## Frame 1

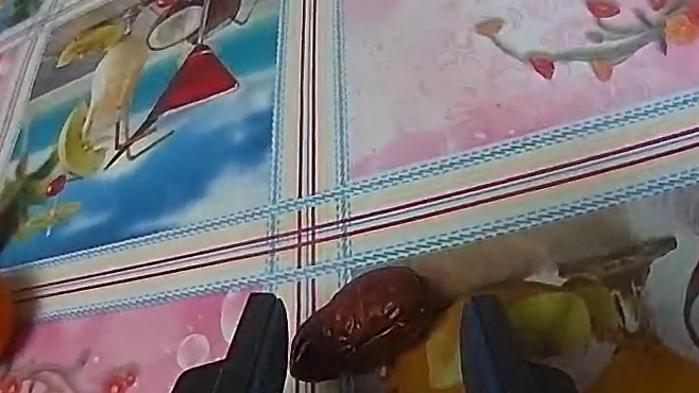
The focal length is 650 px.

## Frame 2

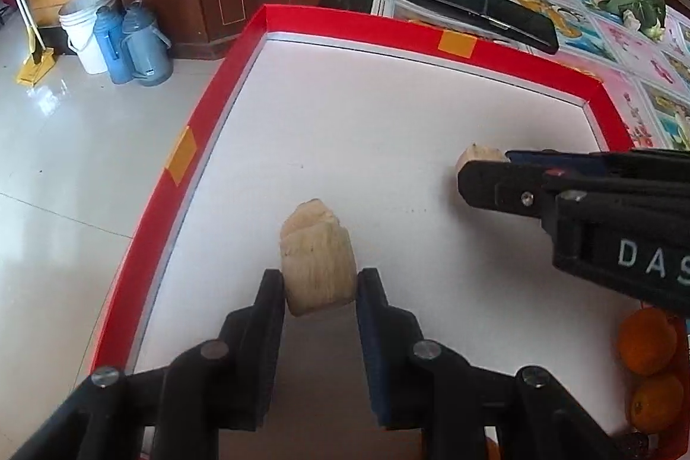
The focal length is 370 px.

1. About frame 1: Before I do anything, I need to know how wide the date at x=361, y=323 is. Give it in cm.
2cm.
